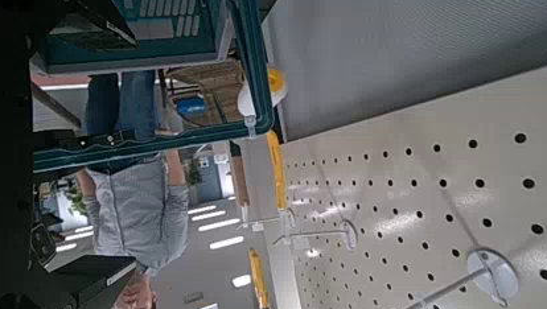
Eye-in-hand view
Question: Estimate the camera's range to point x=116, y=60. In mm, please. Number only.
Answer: 332

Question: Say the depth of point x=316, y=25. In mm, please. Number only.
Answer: 408

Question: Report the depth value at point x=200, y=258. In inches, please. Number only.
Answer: 132.8

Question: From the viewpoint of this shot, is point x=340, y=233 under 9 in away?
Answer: No

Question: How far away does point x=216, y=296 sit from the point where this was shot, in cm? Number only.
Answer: 322.2

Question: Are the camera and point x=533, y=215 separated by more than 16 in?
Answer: No

